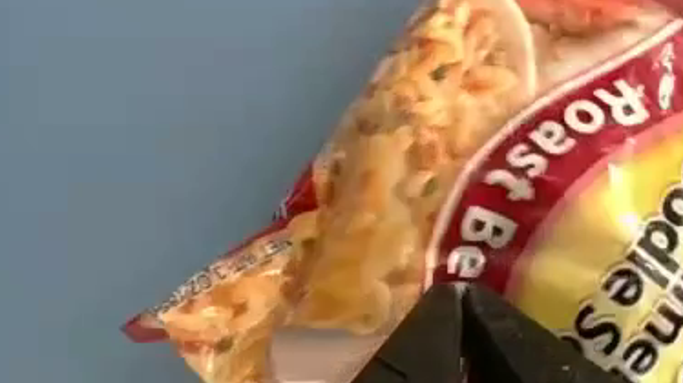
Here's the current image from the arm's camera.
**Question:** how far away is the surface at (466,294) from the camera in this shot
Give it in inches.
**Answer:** 3.9 inches or so.

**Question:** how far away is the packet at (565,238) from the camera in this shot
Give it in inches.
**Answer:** 4.1 inches or so.

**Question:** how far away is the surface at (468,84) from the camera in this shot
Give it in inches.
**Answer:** 4.4 inches or so.

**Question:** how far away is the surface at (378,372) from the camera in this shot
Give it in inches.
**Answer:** 2.8 inches or so.

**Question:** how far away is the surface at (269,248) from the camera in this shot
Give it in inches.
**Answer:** 4.8 inches or so.

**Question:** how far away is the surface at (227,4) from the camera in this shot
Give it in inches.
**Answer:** 6.5 inches or so.

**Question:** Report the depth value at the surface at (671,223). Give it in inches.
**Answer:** Looks like 4.1 inches.

